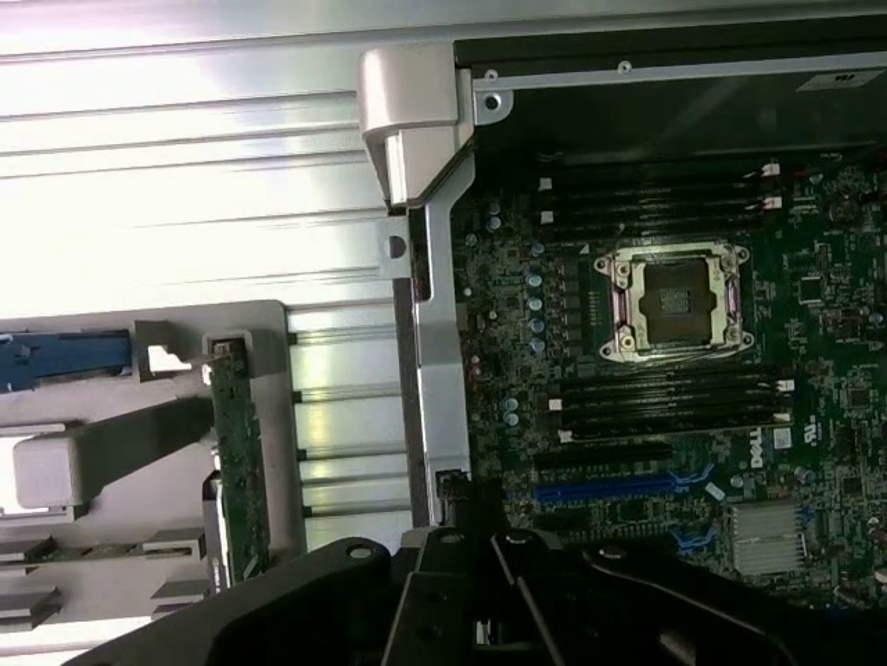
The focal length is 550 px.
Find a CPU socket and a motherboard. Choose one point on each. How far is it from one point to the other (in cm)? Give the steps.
CPU socket: at (675, 292), depth ≈ 35.1 cm
Motherboard: at (672, 325), depth ≈ 35.1 cm
Offset in the image plane ≈ 2.2 cm
Depth offset = 35.1 - 35.1 = 0.0 cm
Distance = sqrt(offset in the image plane^2 + depth offset^2) = sqrt(2.2^2 + 0.0^2) = 2.2 cm
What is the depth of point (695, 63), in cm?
20.2
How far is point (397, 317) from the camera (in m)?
0.35
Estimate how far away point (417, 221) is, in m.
0.22
